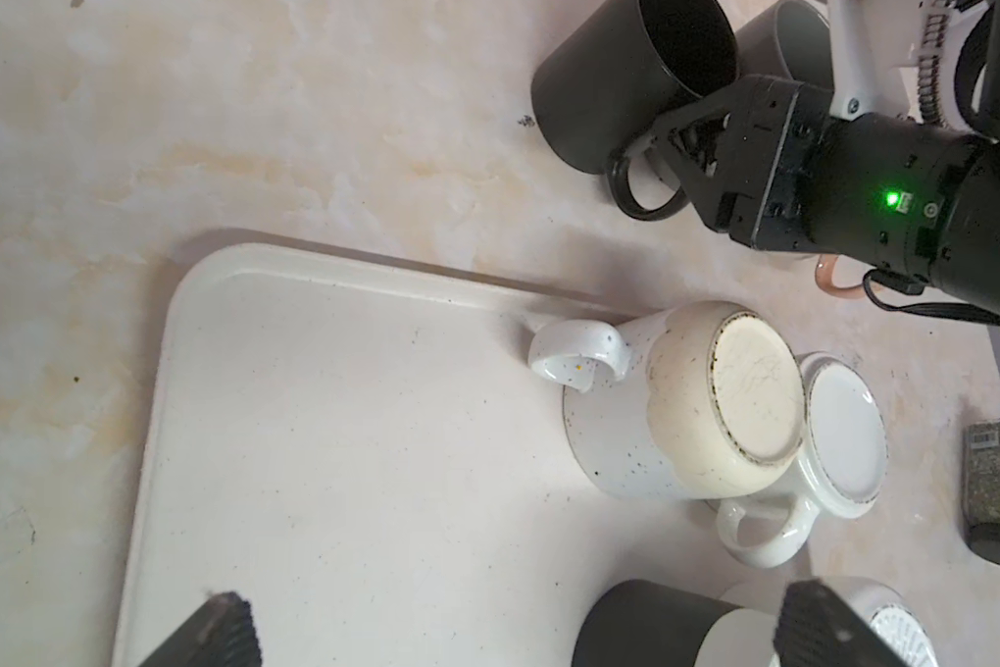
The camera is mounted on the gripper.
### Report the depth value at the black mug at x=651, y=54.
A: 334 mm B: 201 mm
A

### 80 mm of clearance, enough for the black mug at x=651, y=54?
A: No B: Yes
B

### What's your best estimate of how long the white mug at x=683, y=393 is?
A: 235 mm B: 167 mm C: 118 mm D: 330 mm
C

